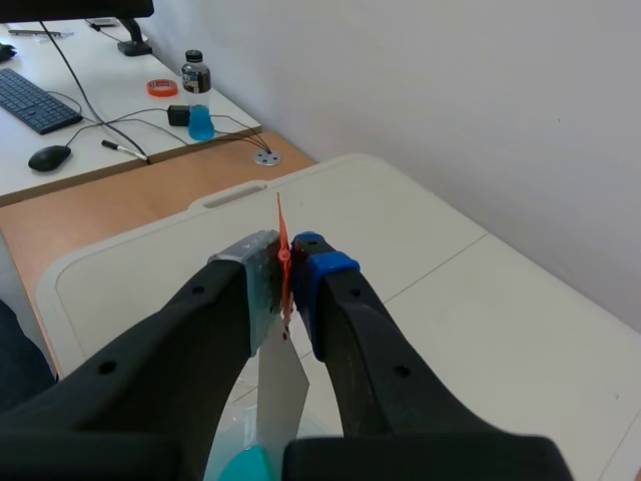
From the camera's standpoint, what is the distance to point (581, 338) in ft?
1.495

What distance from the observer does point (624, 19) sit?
469 millimetres

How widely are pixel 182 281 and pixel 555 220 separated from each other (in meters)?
0.568

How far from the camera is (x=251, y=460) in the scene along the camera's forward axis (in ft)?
0.980

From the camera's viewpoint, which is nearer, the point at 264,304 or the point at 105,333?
the point at 264,304

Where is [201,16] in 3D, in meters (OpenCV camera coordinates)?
(-0.397, -0.711, 1.241)

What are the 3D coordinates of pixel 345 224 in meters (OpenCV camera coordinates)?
(0.027, -0.019, 0.559)

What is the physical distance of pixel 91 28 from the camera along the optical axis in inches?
62.42

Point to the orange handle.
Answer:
[282, 235]

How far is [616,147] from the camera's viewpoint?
52.4 cm

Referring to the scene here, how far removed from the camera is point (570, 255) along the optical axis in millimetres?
629

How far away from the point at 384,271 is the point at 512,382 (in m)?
0.188

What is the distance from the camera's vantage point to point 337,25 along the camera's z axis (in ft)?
2.700

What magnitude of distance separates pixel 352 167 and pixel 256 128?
1.966 ft

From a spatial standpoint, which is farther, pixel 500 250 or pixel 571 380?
pixel 500 250

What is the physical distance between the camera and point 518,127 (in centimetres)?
61.6

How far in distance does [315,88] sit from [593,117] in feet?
2.009

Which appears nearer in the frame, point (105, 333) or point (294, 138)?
point (105, 333)
